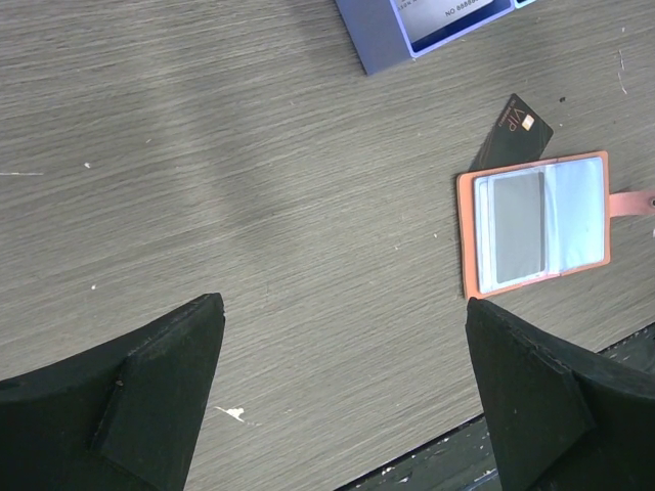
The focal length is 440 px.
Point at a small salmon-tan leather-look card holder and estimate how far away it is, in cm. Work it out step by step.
Location: (539, 207)
Edges: (553, 158), (572, 272)
Apparent size = sqrt((572 - 553)^2 + (272 - 158)^2) = 116 px
True size ≈ 10.3 cm
Distance = focal length * true size / apparent size = 440 * 10.3 / 116 = 39.1 cm
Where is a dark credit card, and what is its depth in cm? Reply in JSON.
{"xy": [521, 133], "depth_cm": 36.0}
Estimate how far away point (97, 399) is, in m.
0.074
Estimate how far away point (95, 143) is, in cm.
25.6
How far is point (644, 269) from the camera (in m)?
0.441
